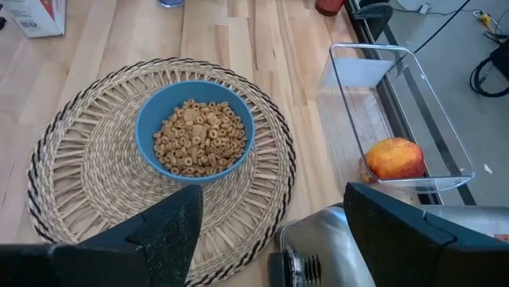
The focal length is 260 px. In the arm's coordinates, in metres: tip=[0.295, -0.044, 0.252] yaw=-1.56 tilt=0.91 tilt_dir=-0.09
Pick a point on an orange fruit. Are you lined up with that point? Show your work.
Orange fruit: at (394, 156)
Spot straight below the gripper: (234, 264)
Gap right in the image ~ 0.213 m
Gap up in the image ~ 0.134 m
Image right, in the arm's axes = (cos(yaw), sin(yaw)) = (cos(-1.56), sin(-1.56)) = (0.011, -1.000)
Image up, in the arm's axes = (-sin(yaw), cos(yaw)) = (1.000, 0.011)
Move = gap right * image right + gap up * image up = 0.213 * (0.011, -1.000) + 0.134 * (1.000, 0.011) = (0.136, -0.212) m
New position = tip + move = (0.295, -0.044) + (0.136, -0.212) = (0.431, -0.256) m
Distance to move = sqrt(0.136**2 + (-0.212)**2) = 0.252 m
Lined up (within 0.02 m)? 0.252 >= 0.02, so no
